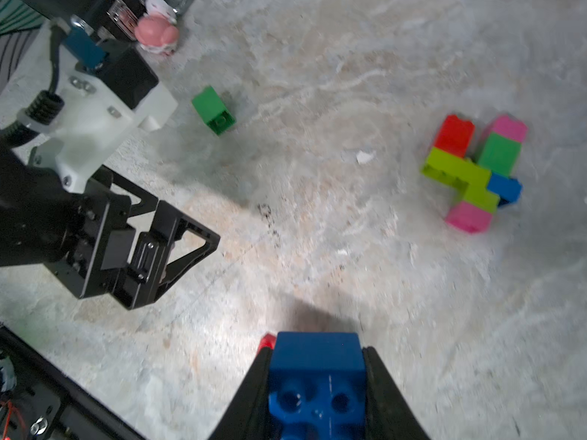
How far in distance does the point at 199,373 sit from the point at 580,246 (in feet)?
1.485

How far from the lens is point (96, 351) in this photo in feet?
1.090

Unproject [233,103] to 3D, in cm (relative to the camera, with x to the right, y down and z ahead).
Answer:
(-7.9, -14.8, 34.8)

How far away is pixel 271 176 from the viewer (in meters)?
0.324

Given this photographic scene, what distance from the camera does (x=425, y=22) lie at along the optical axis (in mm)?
321

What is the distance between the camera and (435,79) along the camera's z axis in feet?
1.012

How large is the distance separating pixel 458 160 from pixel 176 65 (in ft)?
1.288

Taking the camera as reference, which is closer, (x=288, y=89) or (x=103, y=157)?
(x=103, y=157)

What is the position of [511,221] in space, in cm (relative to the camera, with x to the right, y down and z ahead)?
(25.1, 0.1, 27.1)

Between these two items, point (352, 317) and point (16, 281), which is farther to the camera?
point (16, 281)

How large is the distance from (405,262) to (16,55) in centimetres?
65.5

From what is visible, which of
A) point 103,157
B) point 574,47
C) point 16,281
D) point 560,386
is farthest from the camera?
point 16,281

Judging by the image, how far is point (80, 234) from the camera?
0.167 m

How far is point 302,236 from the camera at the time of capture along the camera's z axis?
1.008 feet

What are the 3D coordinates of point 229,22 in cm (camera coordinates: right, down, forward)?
(-9.2, -26.6, 36.9)

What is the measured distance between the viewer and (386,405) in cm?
6.5

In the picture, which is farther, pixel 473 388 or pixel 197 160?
pixel 197 160

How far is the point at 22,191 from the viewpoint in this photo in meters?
0.145

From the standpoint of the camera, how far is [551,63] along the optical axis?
0.943 ft

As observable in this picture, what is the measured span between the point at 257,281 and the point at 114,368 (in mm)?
202

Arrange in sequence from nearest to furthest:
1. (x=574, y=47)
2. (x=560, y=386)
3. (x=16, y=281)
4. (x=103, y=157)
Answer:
(x=103, y=157), (x=560, y=386), (x=574, y=47), (x=16, y=281)

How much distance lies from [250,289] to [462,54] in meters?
0.386

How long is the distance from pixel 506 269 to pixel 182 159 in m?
0.415
